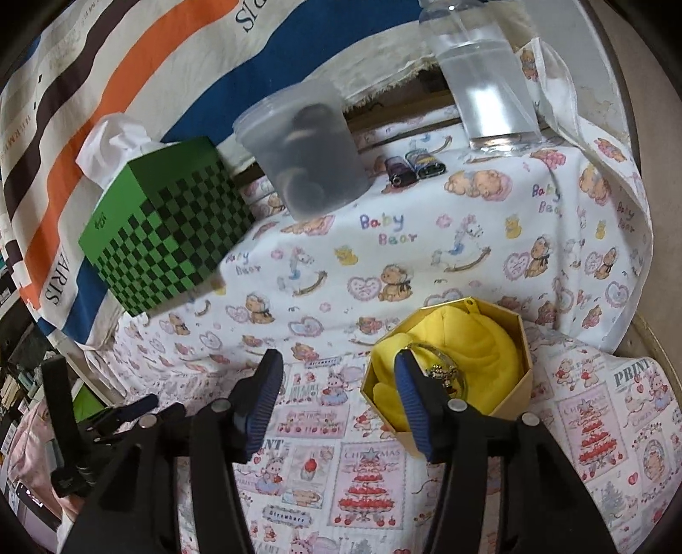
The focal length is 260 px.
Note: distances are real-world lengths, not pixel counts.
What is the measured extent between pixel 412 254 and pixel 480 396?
11.2 centimetres

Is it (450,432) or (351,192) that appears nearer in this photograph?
(450,432)

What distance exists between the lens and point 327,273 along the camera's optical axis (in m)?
0.217

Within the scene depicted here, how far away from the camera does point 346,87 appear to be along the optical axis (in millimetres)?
189

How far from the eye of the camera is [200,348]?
1.009ft

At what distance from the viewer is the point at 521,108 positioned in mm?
136

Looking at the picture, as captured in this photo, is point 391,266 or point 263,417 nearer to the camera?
point 263,417

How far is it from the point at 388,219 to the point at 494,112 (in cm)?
14.1

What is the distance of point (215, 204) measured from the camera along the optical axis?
248mm

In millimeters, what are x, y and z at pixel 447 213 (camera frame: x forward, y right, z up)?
(163, 74, 50)

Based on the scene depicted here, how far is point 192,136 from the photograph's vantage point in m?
0.242

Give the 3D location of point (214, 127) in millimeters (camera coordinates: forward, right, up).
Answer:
(237, -145, 187)

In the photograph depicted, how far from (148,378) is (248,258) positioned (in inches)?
17.01

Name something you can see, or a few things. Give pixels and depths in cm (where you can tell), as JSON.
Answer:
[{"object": "small charm", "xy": [443, 373]}, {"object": "frosted plastic tub", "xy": [307, 149], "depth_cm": 17.6}, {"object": "hexagonal gold box", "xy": [510, 399], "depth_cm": 11.5}, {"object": "clear pump bottle", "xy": [486, 81]}, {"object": "green-and-black checkered tissue box", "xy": [166, 230], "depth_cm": 18.3}]

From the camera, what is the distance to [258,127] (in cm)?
16.2

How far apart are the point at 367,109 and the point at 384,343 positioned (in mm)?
299

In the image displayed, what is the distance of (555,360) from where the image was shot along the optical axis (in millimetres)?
157

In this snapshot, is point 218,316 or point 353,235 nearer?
point 353,235
